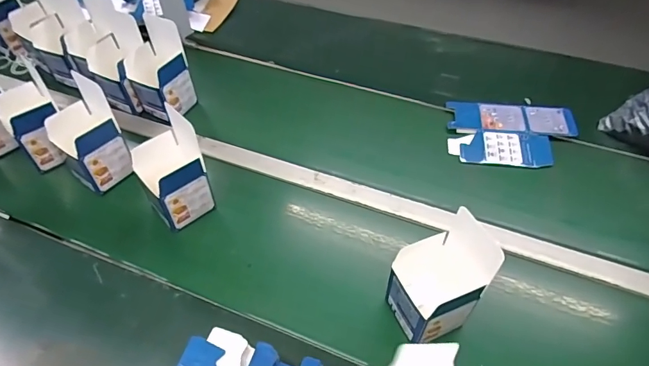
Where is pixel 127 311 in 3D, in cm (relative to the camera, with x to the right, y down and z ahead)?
(-28.0, 18.3, 60.3)

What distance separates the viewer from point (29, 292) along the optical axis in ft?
2.062

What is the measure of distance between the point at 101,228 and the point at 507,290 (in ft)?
2.228

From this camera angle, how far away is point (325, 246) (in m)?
0.686

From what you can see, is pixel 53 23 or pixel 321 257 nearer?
pixel 321 257

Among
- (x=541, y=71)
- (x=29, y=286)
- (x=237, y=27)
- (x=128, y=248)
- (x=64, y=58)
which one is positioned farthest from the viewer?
(x=237, y=27)

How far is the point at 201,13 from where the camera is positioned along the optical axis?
1.024 metres

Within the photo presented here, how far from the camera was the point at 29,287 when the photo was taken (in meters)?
0.632

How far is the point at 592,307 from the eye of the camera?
59.8cm

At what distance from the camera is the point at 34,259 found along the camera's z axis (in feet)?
2.140

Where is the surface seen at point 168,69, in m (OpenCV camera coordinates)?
(-0.279, -0.203, 0.762)

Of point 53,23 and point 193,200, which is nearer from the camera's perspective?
point 193,200

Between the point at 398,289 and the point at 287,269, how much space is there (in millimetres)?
205

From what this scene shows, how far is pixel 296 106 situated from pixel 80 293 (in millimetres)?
537

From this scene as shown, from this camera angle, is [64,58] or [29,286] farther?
[64,58]

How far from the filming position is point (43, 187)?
2.598 feet

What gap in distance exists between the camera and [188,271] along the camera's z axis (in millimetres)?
667

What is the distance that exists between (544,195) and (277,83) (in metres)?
0.576

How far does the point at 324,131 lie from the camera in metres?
0.894

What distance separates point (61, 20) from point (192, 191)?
51.2 cm

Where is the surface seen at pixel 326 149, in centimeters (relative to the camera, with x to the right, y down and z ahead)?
(0.3, -6.8, 87.1)

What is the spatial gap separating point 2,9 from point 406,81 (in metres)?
0.881

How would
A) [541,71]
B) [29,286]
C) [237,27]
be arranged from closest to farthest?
[29,286], [541,71], [237,27]
